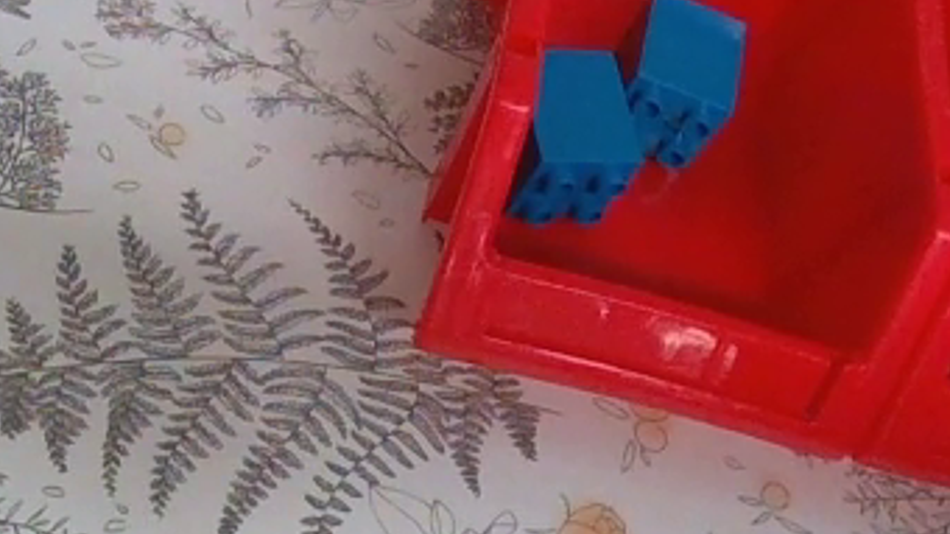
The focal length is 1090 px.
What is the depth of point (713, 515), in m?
0.299
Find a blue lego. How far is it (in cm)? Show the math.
Location: (579, 163)
Edges: (567, 216), (606, 53)
Apparent size = √((606 - 567)² + (216 - 53)²) = 168 px
Real size ≈ 4.9 cm
Depth = focal length · real size / apparent size = 1090 · 4.9 / 168 = 31.8 cm
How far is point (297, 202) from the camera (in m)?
0.313
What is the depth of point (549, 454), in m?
0.295
